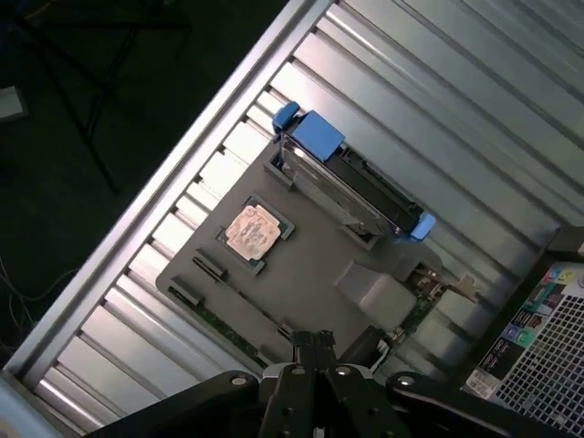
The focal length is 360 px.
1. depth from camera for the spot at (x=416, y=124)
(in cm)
37.7 centimetres or so.
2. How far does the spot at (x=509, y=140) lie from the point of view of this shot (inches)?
Approximately 14.9 inches.
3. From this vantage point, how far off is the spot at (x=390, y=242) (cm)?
Approximately 36.4 centimetres.
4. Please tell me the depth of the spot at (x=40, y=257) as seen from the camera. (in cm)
Roughly 120.7 centimetres.
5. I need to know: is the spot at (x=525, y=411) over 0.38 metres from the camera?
No
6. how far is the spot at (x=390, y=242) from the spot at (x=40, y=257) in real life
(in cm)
The distance is about 127.4 centimetres.
